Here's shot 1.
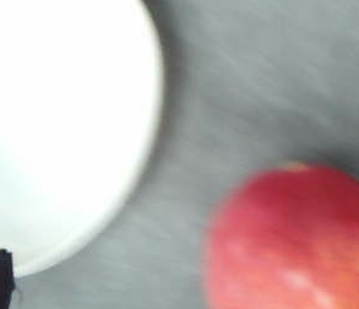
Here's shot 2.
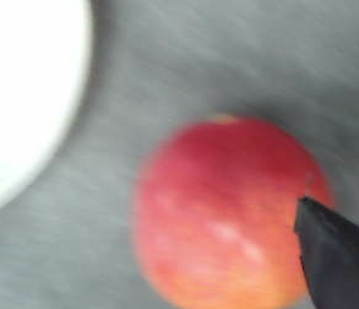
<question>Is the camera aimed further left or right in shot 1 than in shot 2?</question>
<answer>left</answer>
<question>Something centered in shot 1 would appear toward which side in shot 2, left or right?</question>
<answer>left</answer>
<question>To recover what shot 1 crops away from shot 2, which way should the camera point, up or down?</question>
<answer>down</answer>
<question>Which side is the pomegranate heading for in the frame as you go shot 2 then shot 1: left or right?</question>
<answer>right</answer>
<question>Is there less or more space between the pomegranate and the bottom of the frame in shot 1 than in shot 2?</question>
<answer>less</answer>
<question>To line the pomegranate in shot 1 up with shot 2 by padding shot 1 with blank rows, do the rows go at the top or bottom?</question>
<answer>bottom</answer>
